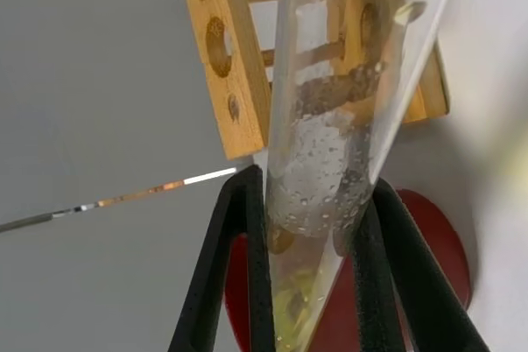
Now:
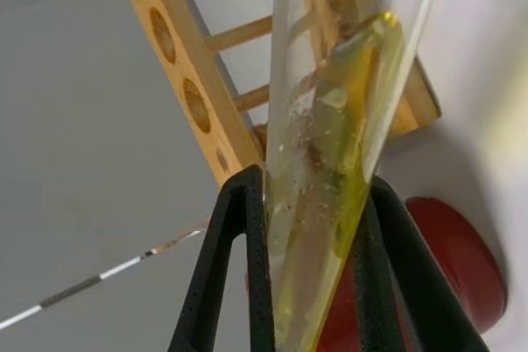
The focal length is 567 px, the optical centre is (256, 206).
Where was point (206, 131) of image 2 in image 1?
[222, 76]
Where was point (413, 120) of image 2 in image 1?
[423, 109]
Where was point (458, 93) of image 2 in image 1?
[473, 93]
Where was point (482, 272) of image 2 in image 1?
[454, 270]
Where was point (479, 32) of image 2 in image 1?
[511, 35]
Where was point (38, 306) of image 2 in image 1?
out of view
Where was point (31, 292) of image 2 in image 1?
out of view
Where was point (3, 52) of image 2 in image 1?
out of view
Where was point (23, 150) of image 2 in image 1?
out of view
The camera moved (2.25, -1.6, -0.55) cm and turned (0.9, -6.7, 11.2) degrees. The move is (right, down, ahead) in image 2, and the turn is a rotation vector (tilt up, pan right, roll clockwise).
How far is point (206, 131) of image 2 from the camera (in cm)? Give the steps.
Same point in image 1: (222, 76)
Lens distortion: small
With the camera's turn undone = (222, 76) rotated by (-0.9, 6.7, -11.2) degrees = (264, 88)
Disparity in x = 264 - 206 = 58 px
Pixels from centre = 264 - 256 = 8 px
Depth = (focal length · move right - pixels from centre · move ahead) / disparity = (567 · 2.25 - 8 · (-0.55)) / 58 = (1275.75 - (-4.4)) / 58 = 1280.15 / 58 = 22.1 cm
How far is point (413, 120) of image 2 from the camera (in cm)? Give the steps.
Same point in image 1: (423, 109)
Lens distortion: small
With the camera's turn undone = (423, 109) rotated by (-0.9, 6.7, -11.2) degrees = (474, 76)
Disparity in x = 474 - 413 = 61 px
Pixels from centre = 474 - 256 = 218 px
Depth = (focal length · move right - pixels from centre · move ahead) / disparity = (567 · 2.25 - 218 · (-0.55)) / 61 = (1275.75 - (-119.9)) / 61 = 1395.65 / 61 = 22.9 cm
